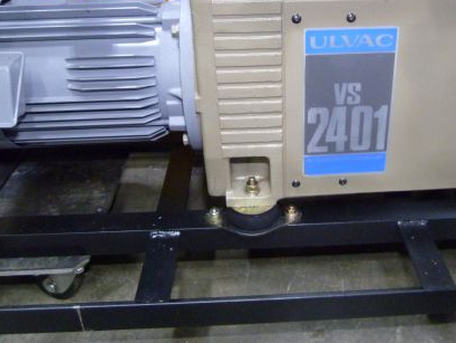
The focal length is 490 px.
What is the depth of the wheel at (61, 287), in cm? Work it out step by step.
Opposite edges: (38, 284), (82, 281)
Real span ≈ 7.7 cm
Span in the image = sqrt((82 - 38)^2 + (284 - 281)^2) = 44 px
Distance from the camera = focal length * real span / span in the image = 490 * 7.7 / 44 = 85.8 cm
